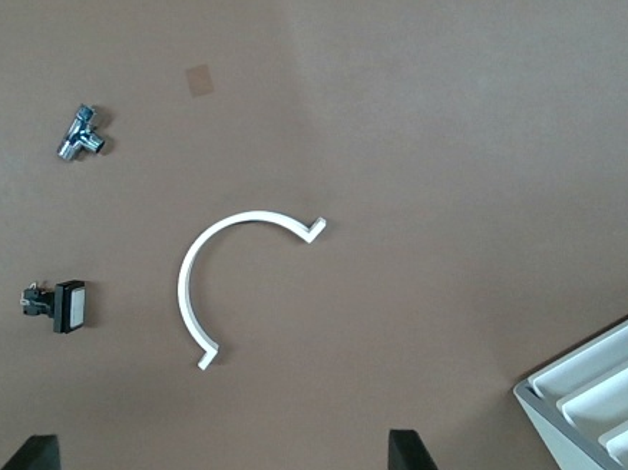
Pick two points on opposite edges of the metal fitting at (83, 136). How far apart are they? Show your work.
Physical size ≈ 3.7 cm
Edges: (69, 129), (103, 146)
Size in pixels = √((103 − 69)² + (146 − 129)²) = 38 px
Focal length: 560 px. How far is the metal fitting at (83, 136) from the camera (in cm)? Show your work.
Distance from the camera = focal length × physical size / size in pixels = 560 × 3.7 / 38 = 54.5 cm
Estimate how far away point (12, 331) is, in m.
0.592
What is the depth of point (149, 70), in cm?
56.5
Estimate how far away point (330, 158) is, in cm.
57.0
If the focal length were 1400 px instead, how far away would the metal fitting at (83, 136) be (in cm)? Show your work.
Distance from the camera = focal length × physical size / size in pixels = 1400 × 3.7 / 38 = 136.3 cm
